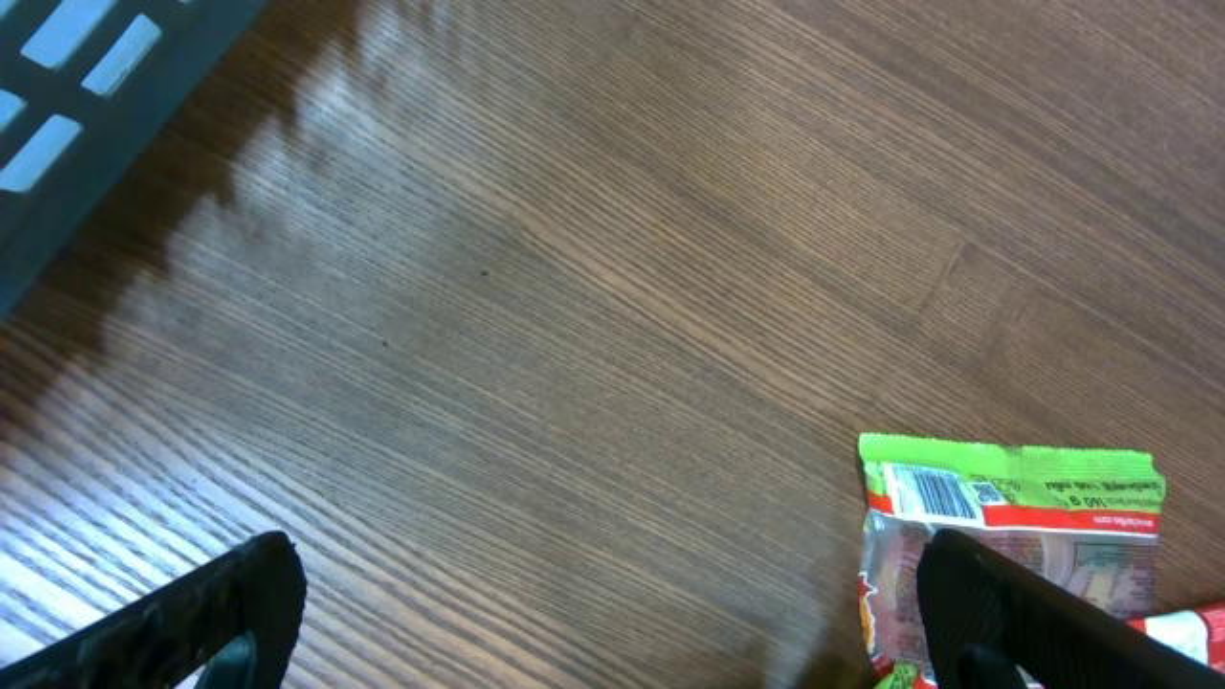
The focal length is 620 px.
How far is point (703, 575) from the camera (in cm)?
24.8
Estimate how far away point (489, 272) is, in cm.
24.1
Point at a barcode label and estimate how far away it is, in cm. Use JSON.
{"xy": [929, 490], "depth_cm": 25.5}
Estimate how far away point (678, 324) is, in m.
0.25
